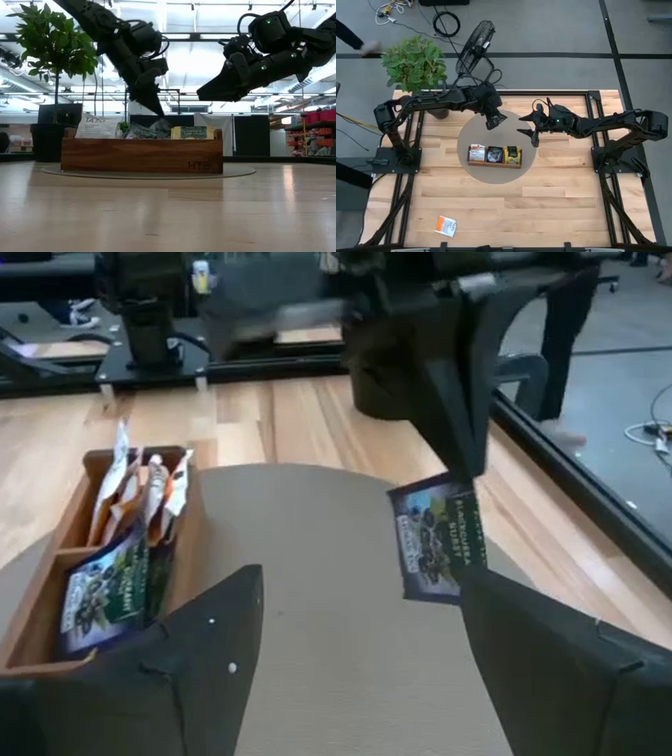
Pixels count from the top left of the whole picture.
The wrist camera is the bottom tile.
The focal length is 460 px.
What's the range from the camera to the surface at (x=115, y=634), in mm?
209 millimeters from the camera.
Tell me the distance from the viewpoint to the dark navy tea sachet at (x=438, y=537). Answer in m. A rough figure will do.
Maybe 0.21 meters.
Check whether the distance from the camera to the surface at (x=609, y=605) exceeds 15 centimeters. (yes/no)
yes
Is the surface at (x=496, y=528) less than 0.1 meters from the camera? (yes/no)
no
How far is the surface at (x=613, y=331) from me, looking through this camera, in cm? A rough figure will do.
About 325 centimeters.
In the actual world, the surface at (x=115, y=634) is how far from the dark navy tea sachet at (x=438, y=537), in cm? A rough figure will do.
The distance is about 16 centimeters.
